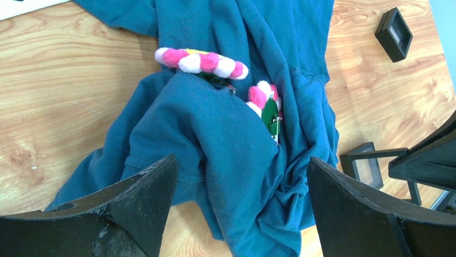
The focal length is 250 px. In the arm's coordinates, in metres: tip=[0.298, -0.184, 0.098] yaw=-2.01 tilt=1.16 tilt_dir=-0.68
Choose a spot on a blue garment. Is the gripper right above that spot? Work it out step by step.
Blue garment: at (184, 118)
Going straight down, the gripper lands at: (228, 162)
Gap right in the image ≈ -0.033 m
Gap up in the image ≈ 0.024 m
Image right, in the arm's axes = (cos(yaw), sin(yaw)) = (cos(-2.01), sin(-2.01)) = (-0.425, -0.905)
Image up, in the arm's axes = (-sin(yaw), cos(yaw)) = (0.905, -0.425)
Move = gap right × image right + gap up × image up = -0.033 × (-0.425, -0.905) + 0.024 × (0.905, -0.425) = (0.036, 0.020) m
New position = tip + move = (0.298, -0.184) + (0.036, 0.020) = (0.334, -0.164) m
Length of the move = √(0.036² + 0.020²) = 0.041 m
Lined up (within 0.02 m)? 0.041 ≥ 0.02, so no
